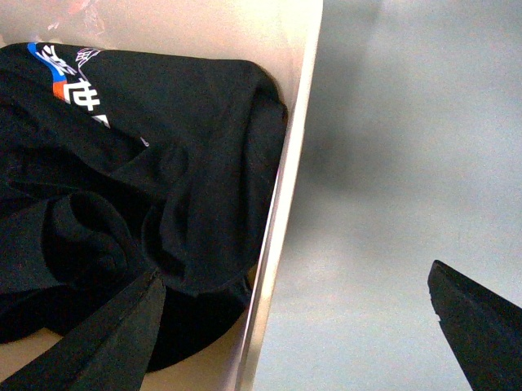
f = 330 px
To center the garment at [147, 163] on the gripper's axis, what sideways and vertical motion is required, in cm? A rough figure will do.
Move the gripper 10 cm left and 4 cm down.

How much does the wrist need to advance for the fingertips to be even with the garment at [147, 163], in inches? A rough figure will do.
7 in in the pointing direction.

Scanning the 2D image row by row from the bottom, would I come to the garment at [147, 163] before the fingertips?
No.

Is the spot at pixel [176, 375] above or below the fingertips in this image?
In the image, the spot at pixel [176, 375] is below the fingertips.

